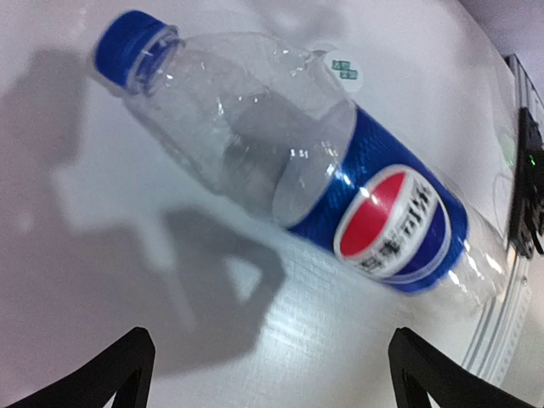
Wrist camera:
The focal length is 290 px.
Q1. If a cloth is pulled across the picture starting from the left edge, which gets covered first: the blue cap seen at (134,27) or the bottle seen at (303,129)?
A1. The blue cap.

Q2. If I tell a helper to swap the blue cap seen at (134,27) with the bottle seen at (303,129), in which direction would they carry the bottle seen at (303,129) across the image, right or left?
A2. Left.

